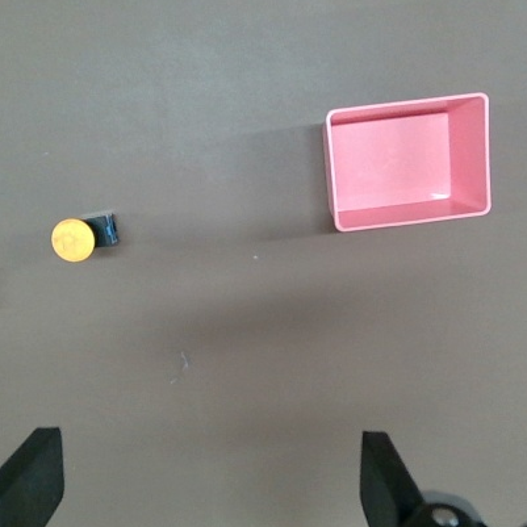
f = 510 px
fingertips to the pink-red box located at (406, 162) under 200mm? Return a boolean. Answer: false
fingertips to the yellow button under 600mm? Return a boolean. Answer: true
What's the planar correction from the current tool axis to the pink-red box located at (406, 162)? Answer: 175mm right, then 117mm up
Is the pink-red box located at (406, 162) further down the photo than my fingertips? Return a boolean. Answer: false
